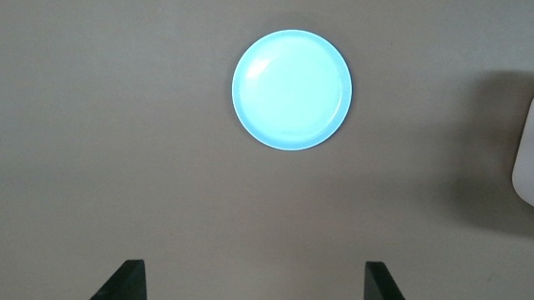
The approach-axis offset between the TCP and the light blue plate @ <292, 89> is 433mm.
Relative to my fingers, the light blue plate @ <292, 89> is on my right.
